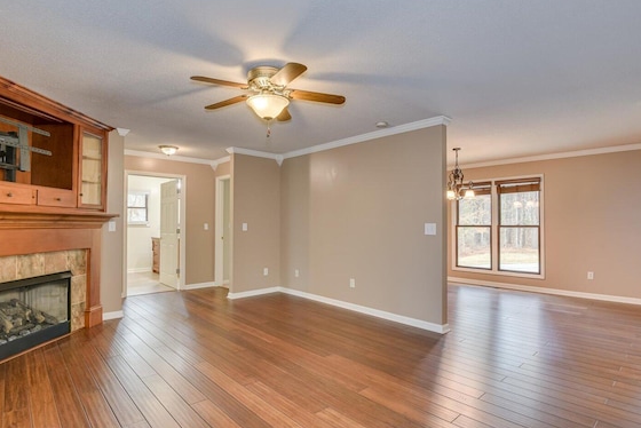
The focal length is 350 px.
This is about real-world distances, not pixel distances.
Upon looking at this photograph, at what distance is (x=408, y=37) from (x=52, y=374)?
3724 millimetres

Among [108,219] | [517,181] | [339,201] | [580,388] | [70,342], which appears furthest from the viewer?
[517,181]

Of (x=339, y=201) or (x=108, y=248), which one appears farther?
(x=339, y=201)

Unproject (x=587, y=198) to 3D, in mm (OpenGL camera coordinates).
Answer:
(4473, 258, -6116)

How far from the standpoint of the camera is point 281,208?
6267mm

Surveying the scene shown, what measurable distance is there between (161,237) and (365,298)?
167 inches

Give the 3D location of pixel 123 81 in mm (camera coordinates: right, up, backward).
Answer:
(-1688, 1128, -2897)

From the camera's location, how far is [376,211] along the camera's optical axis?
483 cm

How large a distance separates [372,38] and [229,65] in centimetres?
108

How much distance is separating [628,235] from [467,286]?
8.49ft

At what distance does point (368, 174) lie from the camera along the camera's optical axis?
494 centimetres

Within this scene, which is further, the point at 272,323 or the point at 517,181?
the point at 517,181

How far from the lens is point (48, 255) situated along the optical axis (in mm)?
3525

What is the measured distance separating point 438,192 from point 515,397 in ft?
7.27

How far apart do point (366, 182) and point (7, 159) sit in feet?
13.1

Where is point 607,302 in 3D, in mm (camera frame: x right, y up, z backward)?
(4537, -1411, -5790)

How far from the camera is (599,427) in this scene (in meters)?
2.26

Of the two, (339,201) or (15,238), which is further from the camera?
(339,201)

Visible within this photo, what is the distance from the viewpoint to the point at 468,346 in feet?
12.1

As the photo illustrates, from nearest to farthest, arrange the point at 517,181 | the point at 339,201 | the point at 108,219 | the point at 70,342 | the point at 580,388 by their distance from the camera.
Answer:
the point at 580,388, the point at 70,342, the point at 108,219, the point at 339,201, the point at 517,181

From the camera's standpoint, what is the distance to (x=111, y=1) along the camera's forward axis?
184 cm

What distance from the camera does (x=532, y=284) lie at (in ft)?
21.9

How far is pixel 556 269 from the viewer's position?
6.41m
